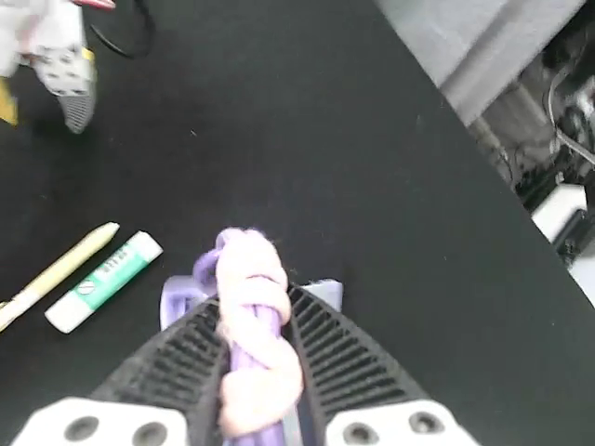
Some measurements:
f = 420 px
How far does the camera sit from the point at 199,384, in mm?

86

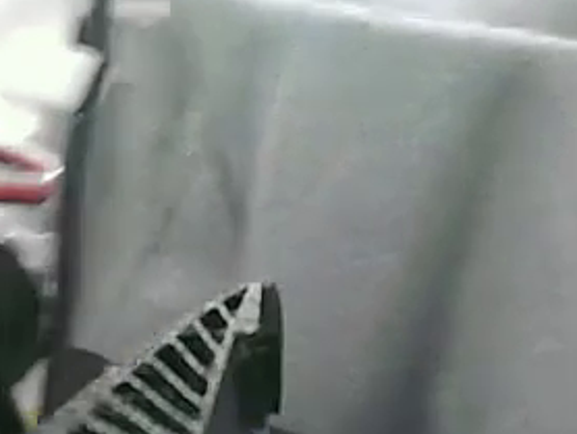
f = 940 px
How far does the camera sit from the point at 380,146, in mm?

580

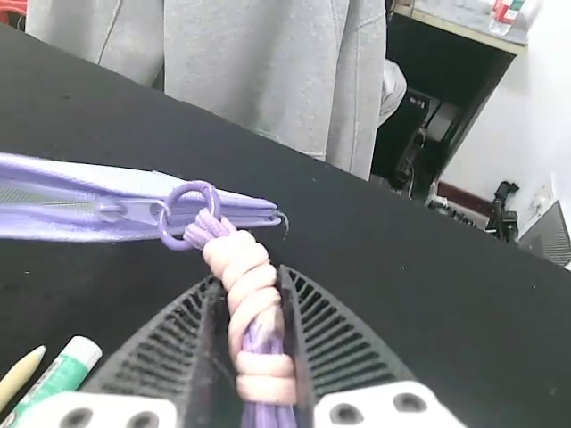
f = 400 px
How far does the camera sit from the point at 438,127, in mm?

1415

